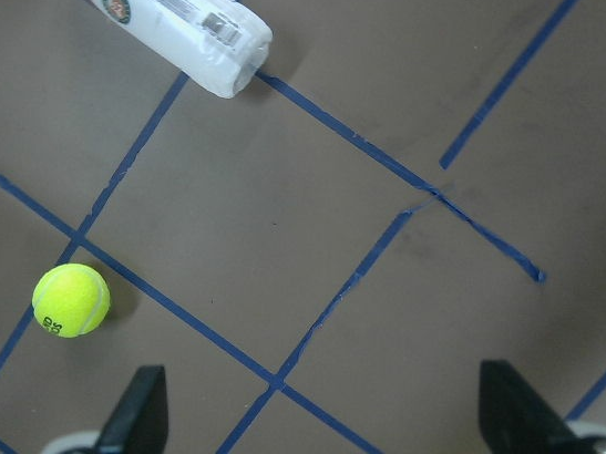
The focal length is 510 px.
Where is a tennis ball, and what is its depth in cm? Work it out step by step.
Pixel: (71, 296)
Endpoints: (70, 264), (70, 337)
Apparent size = 337 - 264 = 73 px
Physical size ≈ 6.7 cm
Distance from the camera = focal length · physical size / apparent size = 510 · 6.7 / 73 = 46.8 cm
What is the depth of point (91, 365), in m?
0.527
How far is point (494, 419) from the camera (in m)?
0.136
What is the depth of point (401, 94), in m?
0.462
